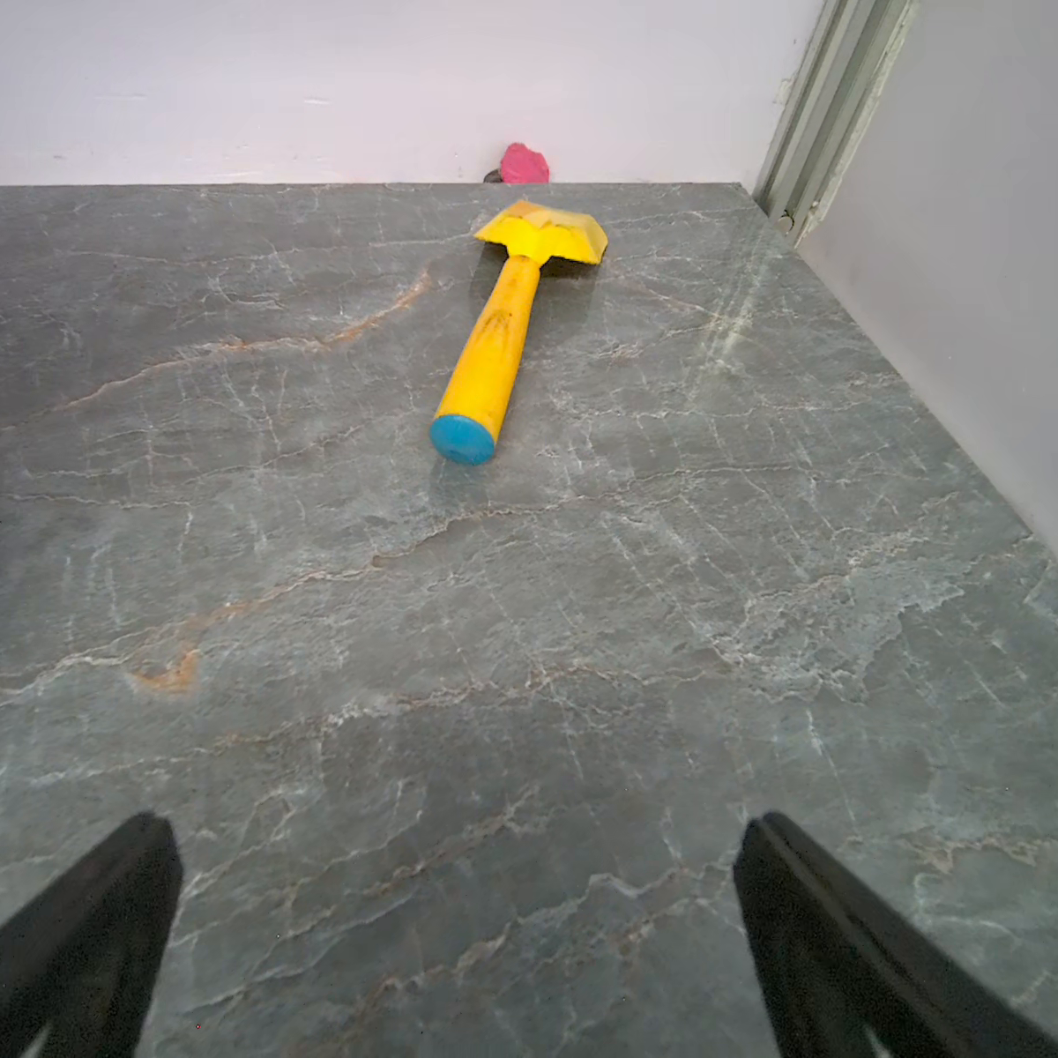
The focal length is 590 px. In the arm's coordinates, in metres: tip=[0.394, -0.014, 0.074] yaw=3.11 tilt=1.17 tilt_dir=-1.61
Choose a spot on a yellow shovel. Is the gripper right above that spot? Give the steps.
Yellow shovel: pixel (505, 338)
Where the gripper would land: (446, 919)
Gap right in the picture ~ 0.019 m
Gap up in the picture ~ 0.186 m
Picture right, in the arm's axes = (cos(yaw), sin(yaw)) = (cos(3.11), sin(3.11)) = (-1.000, 0.032)
Picture up, in the arm's axes = (-sin(yaw), cos(yaw)) = (-0.032, -1.000)
Move = gap right * picture right + gap up * picture up = 0.019 * (-1.000, 0.032) + 0.186 * (-0.032, -1.000) = (-0.025, -0.185) m
Target = tip + move = (0.394, -0.014) + (-0.025, -0.185) = (0.369, -0.199) m
Length of the move = sqrt((-0.025)**2 + (-0.185)**2) = 0.187 m
Lined up (within 0.02 m)? 0.187 >= 0.02, so no
